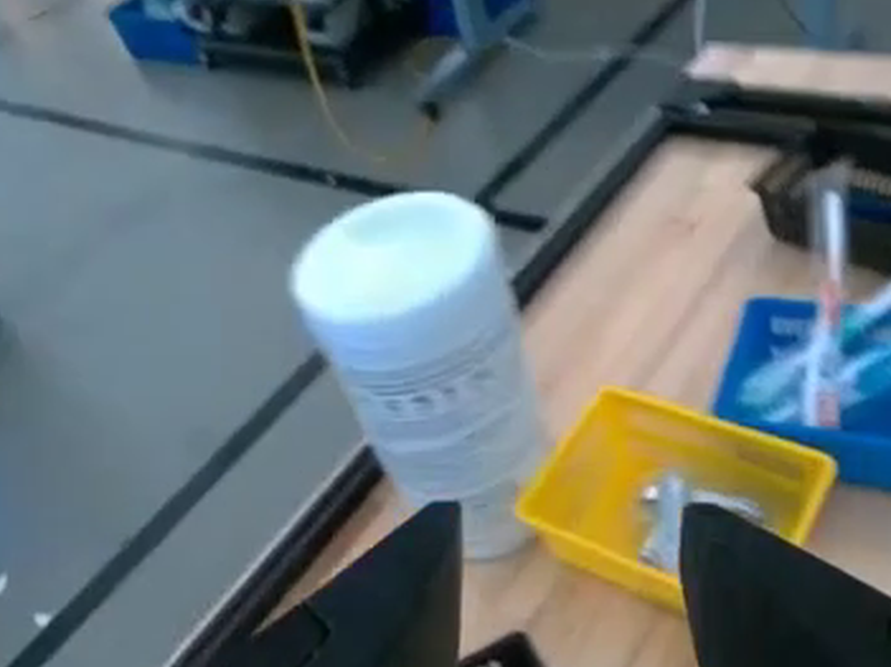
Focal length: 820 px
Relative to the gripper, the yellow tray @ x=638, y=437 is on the right.
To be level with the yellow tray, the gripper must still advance 407 millimetres.
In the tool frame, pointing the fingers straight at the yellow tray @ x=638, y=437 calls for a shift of 78 millimetres right and 152 millimetres down.
